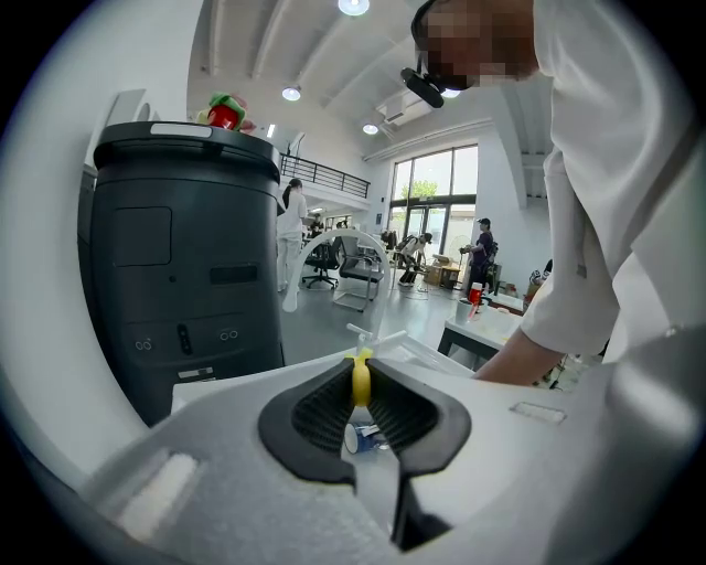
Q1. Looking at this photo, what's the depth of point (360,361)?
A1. 0.3 ft

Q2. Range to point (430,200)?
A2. 15.7 ft

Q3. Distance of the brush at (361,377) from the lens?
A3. 0.3 ft

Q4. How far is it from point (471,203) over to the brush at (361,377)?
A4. 17.5 ft

